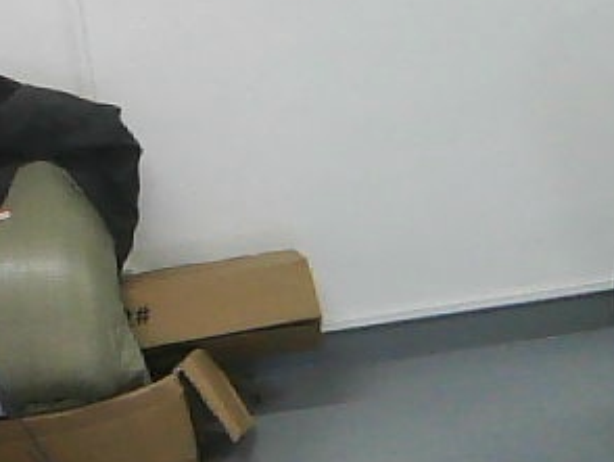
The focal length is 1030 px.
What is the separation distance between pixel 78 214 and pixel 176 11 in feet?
1.873

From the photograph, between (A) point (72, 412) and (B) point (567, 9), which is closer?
(A) point (72, 412)

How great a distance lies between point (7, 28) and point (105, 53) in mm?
241

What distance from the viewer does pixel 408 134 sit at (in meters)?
2.614

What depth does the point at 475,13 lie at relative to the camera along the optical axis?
2561 mm

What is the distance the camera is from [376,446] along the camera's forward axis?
229.3cm

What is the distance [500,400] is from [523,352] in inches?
12.18

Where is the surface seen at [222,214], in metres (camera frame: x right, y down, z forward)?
(-0.212, -0.043, 2.609)

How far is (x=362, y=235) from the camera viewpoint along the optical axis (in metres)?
2.671

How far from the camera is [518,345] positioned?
276.9 cm

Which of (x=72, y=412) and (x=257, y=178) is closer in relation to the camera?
(x=72, y=412)

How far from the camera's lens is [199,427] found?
7.347 ft

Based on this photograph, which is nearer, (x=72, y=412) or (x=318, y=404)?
(x=72, y=412)

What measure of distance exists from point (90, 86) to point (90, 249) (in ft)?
1.643

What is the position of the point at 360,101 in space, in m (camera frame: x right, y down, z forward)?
(0.124, -0.312, 2.577)

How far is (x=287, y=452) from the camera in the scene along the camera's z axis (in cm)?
230.2

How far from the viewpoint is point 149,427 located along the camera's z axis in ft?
6.906

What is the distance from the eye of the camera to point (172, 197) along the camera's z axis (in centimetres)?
258.2

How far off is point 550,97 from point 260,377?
3.254 ft

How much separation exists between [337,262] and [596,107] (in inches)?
28.08

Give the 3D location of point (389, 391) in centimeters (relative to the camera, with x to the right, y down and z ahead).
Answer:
(20.0, 39.5, 257.8)
